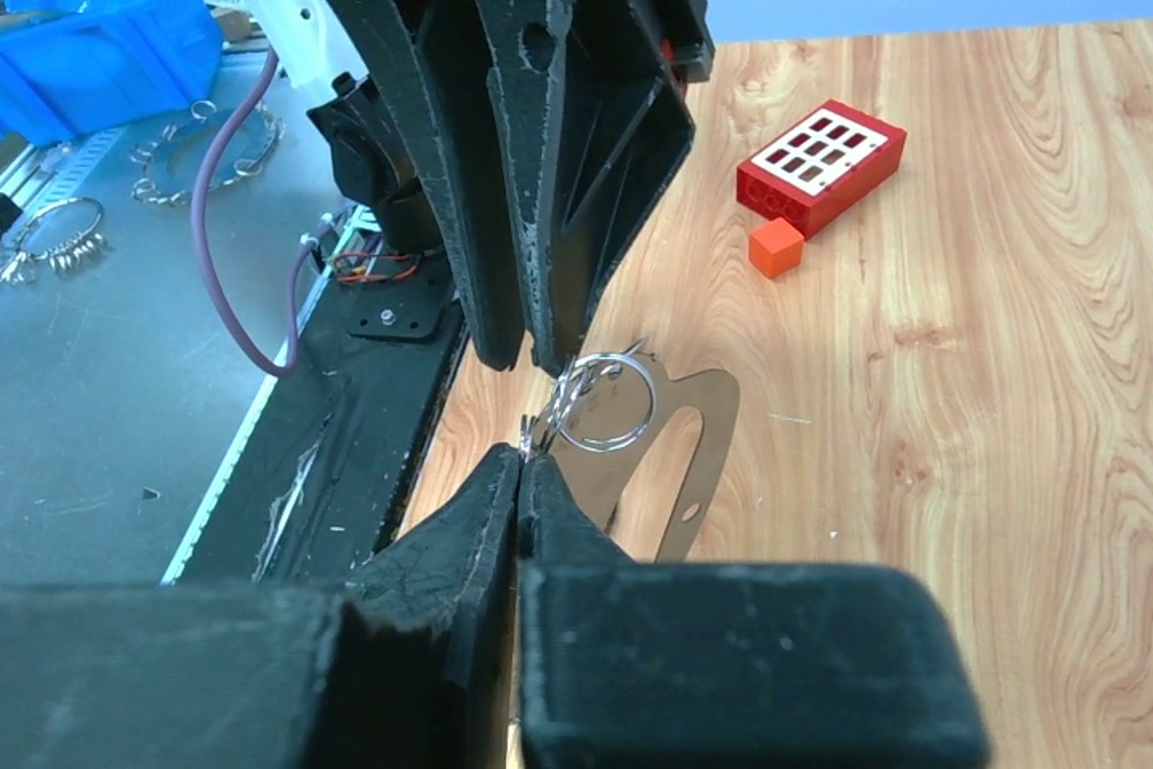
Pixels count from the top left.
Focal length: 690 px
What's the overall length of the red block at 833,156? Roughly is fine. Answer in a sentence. Based on the photo, the length of the red block at 833,156 is estimated at 10 cm.
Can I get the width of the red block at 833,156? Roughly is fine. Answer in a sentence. In reality, the red block at 833,156 is 7 cm wide.
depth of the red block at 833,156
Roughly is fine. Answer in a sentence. In this image, the depth of the red block at 833,156 is roughly 46 cm.
